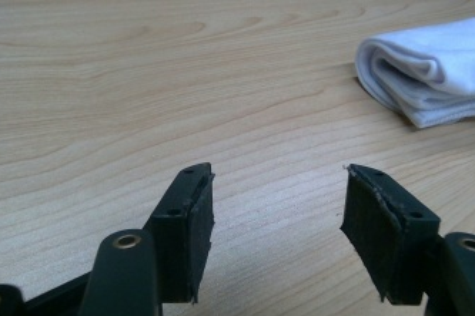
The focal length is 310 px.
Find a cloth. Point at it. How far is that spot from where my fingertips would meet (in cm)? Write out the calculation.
Where the fingertips would meet: at (276, 191), depth ≈ 11.4 cm
Cloth: at (440, 71), depth ≈ 16.9 cm
Ahead = object depth − fingertip depth = 16.9 − 11.4 = 5.5 cm
Right of the fingertips ≈ 9.5 cm
Down from the fingertips ≈ -6.2 cm
Distance = √(ahead² + right² + down²) = √(5.5² + 9.5² + (-6.2)²) = 12.6 cm
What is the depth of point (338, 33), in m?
0.26
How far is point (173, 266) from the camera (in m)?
0.07
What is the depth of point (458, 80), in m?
0.17
